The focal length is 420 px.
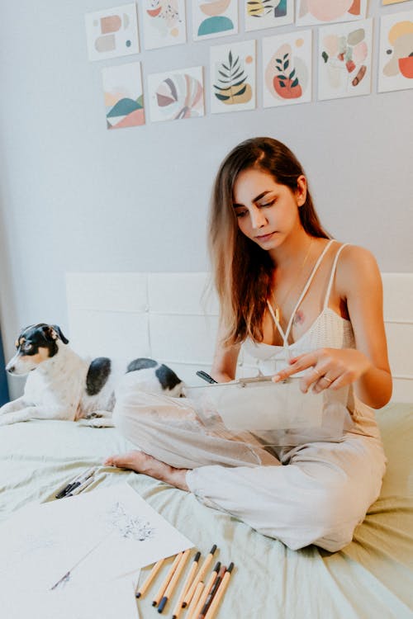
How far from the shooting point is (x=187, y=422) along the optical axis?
3.69 ft

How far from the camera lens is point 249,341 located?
1.13m

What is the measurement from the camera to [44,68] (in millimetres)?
1861

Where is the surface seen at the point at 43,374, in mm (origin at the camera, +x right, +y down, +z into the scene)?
(-603, 240, 1557)

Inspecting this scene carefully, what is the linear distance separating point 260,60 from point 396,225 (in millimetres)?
767

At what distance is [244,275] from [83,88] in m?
1.25

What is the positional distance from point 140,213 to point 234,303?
2.85 ft

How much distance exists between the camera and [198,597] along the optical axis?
68 centimetres

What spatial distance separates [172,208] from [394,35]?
0.97 meters

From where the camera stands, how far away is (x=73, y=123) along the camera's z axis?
73.6 inches

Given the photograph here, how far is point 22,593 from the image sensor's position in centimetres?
68

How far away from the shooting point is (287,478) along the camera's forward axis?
0.85 meters

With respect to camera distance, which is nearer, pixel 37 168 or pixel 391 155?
pixel 391 155

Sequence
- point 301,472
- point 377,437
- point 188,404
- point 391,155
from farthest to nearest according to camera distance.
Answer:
point 391,155 → point 188,404 → point 377,437 → point 301,472

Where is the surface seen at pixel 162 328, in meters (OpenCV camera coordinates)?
(-0.19, 0.08, 1.80)

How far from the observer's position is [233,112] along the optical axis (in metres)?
1.59

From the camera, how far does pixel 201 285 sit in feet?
5.63

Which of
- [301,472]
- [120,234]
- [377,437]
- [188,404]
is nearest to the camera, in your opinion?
[301,472]

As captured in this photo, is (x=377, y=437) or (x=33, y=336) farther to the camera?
(x=33, y=336)

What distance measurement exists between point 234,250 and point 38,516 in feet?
2.52

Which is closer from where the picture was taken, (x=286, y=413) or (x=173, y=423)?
(x=286, y=413)

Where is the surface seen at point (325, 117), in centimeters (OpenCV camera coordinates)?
(42, -68, 148)

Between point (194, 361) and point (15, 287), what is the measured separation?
1.04 meters
